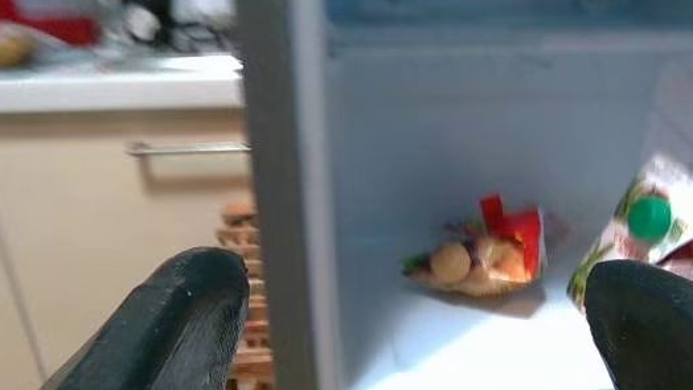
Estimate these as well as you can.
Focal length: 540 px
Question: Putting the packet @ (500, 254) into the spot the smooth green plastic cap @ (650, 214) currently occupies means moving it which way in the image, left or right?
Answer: right

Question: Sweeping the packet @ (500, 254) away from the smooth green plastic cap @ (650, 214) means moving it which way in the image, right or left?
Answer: left

